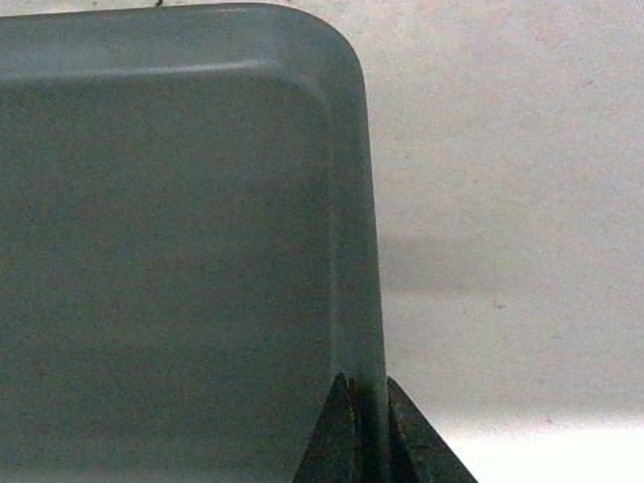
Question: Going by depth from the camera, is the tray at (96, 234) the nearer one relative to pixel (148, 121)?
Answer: yes

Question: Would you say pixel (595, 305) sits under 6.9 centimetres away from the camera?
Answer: no

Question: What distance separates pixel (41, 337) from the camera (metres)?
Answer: Maybe 0.117 metres.

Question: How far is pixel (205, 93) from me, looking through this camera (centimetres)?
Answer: Roughly 16.0 centimetres from the viewpoint.

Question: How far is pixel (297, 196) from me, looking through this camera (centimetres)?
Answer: It's 14.1 centimetres away.

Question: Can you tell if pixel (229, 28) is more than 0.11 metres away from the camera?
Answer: yes

